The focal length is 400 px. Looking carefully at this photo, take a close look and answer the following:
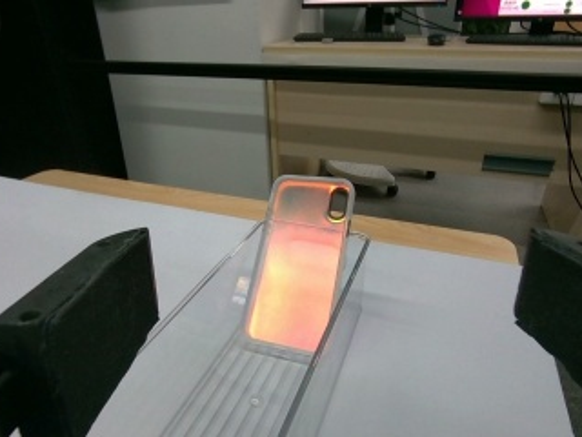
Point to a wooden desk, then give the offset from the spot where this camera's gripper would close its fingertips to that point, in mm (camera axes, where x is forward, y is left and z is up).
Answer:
(462, 101), offset (1177, -558, 395)

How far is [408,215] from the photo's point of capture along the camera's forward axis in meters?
1.82

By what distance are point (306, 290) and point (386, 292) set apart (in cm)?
9.3

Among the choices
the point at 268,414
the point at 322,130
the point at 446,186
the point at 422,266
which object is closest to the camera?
the point at 268,414

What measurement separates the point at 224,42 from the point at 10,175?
92.0 centimetres

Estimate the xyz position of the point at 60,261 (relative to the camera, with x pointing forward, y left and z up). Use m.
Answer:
(0.436, 0.252, -0.047)

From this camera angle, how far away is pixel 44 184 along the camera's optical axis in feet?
2.08

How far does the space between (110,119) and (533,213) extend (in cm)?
190.5

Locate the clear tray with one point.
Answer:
[215,390]

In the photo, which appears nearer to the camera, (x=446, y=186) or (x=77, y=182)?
(x=77, y=182)

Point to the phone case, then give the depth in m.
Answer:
(302, 264), 0.327 m

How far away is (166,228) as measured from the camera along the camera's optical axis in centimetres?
49.6

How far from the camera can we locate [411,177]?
7.273 feet

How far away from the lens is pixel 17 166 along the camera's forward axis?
4.794 feet

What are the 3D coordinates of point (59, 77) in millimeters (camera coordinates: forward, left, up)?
(1441, 841, 512)

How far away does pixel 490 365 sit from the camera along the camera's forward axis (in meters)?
0.29

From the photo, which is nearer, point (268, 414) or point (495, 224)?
point (268, 414)

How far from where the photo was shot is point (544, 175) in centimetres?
129.9

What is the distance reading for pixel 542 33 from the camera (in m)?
1.45

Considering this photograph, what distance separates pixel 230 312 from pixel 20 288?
23.2cm
